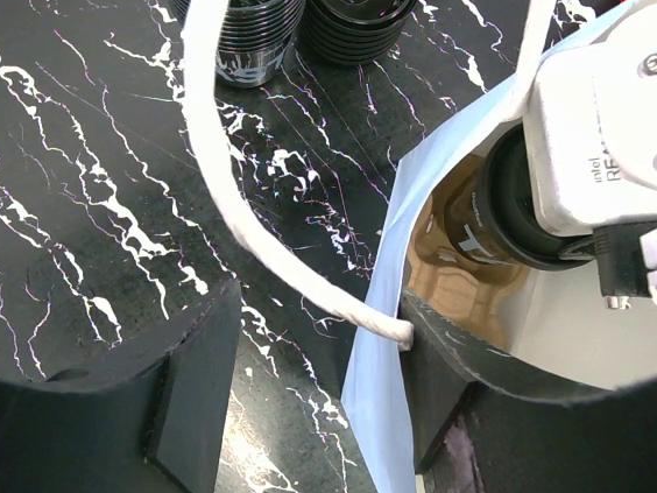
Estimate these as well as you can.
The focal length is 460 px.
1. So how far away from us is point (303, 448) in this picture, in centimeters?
36.7 cm
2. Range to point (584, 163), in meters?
0.096 m
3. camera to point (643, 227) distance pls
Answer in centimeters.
9.1 cm
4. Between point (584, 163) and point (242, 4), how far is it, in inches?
11.9 in
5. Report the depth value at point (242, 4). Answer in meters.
0.325 m
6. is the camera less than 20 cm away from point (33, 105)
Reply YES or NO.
NO
